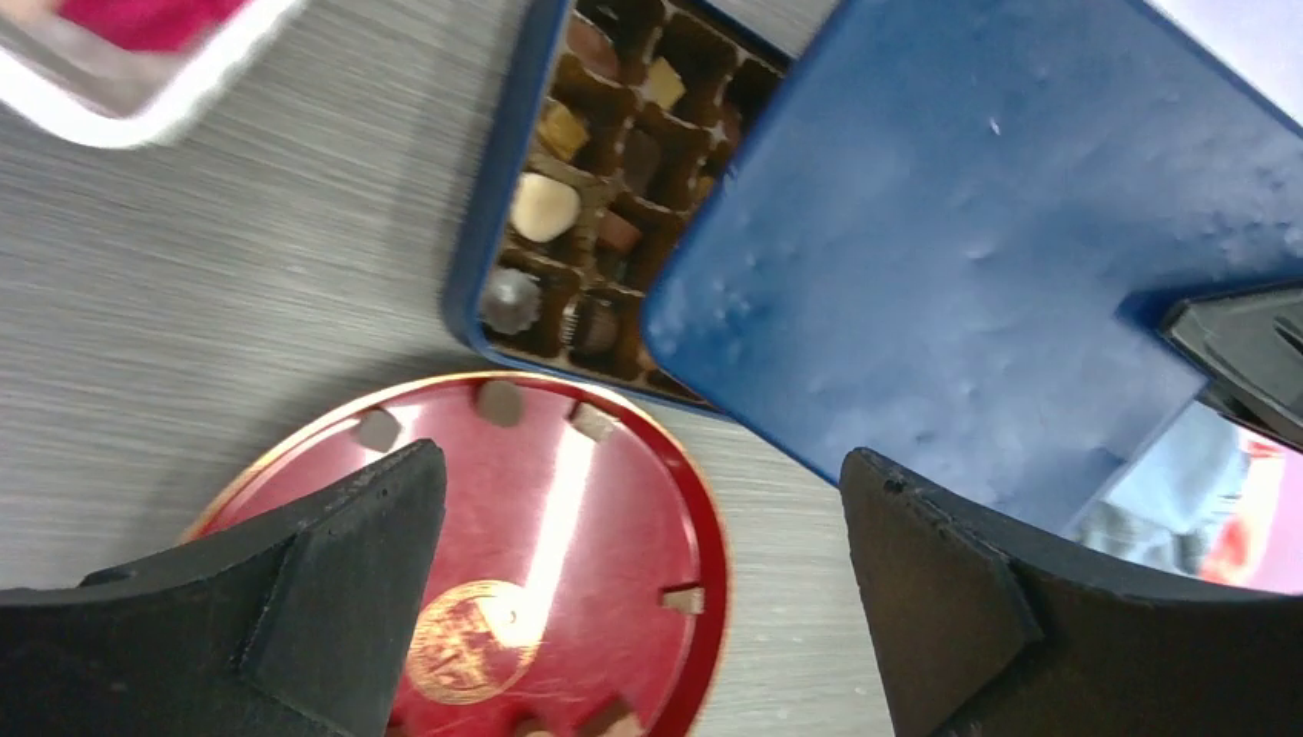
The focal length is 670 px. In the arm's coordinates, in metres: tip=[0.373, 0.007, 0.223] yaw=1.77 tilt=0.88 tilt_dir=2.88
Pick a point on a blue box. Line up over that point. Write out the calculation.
Blue box: at (590, 283)
Where the gripper would land: (463, 374)
Gap right in the image ≈ 0.054 m
Gap up in the image ≈ 0.041 m
Image right, in the arm's axes = (cos(yaw), sin(yaw)) = (cos(1.77), sin(1.77)) = (-0.198, 0.980)
Image up, in the arm's axes = (-sin(yaw), cos(yaw)) = (-0.980, -0.198)
Move = gap right × image right + gap up × image up = 0.054 × (-0.198, 0.980) + 0.041 × (-0.980, -0.198) = (-0.051, 0.045) m
Target = tip + move = (0.373, 0.007) + (-0.051, 0.045) = (0.322, 0.052) m
Distance to move = √((-0.051)² + 0.045²) = 0.068 m
Lined up before the move (within 0.02 m)? 0.068 ≥ 0.02, so no
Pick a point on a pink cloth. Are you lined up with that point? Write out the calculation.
Pink cloth: at (142, 34)
Where the gripper would land: (463, 374)
Gap right in the image ≈ -0.113 m
Gap up in the image ≈ 0.133 m
Image right, in the arm's axes = (cos(yaw), sin(yaw)) = (cos(1.77), sin(1.77)) = (-0.198, 0.980)
Image up, in the arm's axes = (-sin(yaw), cos(yaw)) = (-0.980, -0.198)
Move = gap right × image right + gap up × image up = -0.113 × (-0.198, 0.980) + 0.133 × (-0.980, -0.198) = (-0.108, -0.137) m
Target = tip + move = (0.373, 0.007) + (-0.108, -0.137) = (0.265, -0.130) m
Distance to move = √((-0.108)² + (-0.137)²) = 0.174 m
Lined up (within 0.02 m)? 0.174 ≥ 0.02, so no
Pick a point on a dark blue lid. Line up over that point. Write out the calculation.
Dark blue lid: at (1016, 175)
Where the gripper would land: (463, 374)
Gap right in the image ≈ 0.144 m
Gap up in the image ≈ 0.075 m
Image right, in the arm's axes = (cos(yaw), sin(yaw)) = (cos(1.77), sin(1.77)) = (-0.198, 0.980)
Image up, in the arm's axes = (-sin(yaw), cos(yaw)) = (-0.980, -0.198)
Move = gap right × image right + gap up × image up = 0.144 × (-0.198, 0.980) + 0.075 × (-0.980, -0.198) = (-0.102, 0.126) m
Target = tip + move = (0.373, 0.007) + (-0.102, 0.126) = (0.271, 0.133) m
Distance to move = √((-0.102)² + 0.126²) = 0.162 m
Lined up before the move (within 0.02 m)? 0.162 ≥ 0.02, so no
